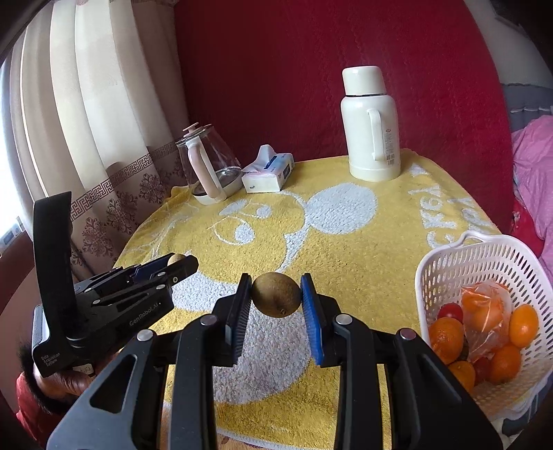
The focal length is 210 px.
Input: How much distance separates the camera from the white perforated basket? (in millimeters)
Output: 151 millimetres
Input: Where in the image can you see the darker brown fruit?
Output: (275,294)
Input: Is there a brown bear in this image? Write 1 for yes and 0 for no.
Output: 0
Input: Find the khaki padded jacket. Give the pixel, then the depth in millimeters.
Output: I can't see the khaki padded jacket here.
